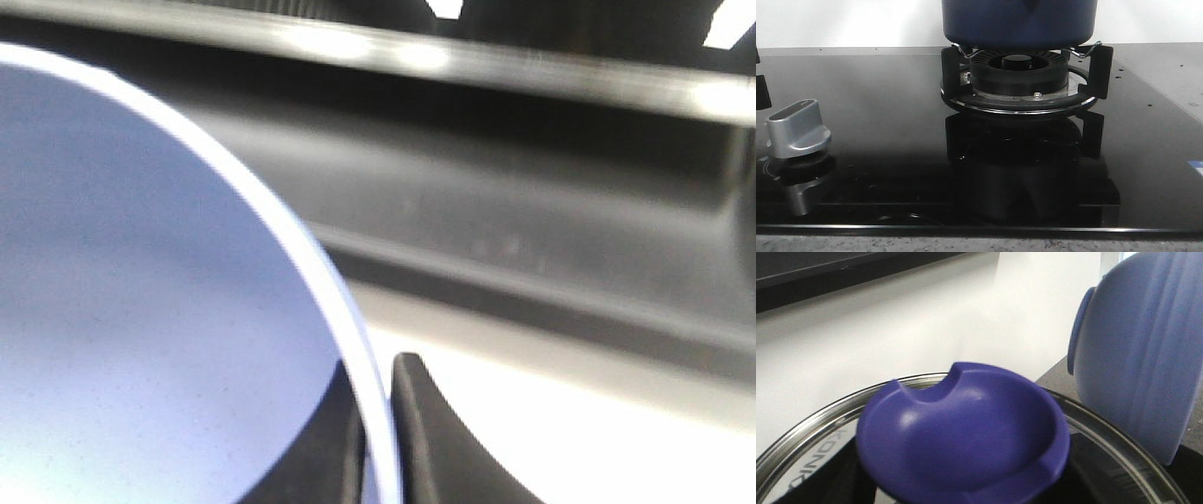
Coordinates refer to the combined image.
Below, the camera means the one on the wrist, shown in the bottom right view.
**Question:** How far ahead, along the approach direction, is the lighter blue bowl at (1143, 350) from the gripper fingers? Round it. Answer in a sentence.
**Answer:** The approach-axis offset between the TCP and the lighter blue bowl at (1143, 350) is 10cm.

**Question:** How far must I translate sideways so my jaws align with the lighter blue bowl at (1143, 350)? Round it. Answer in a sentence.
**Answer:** The lateral offset of the lighter blue bowl at (1143, 350) from the gripper fingertips is 10cm right.

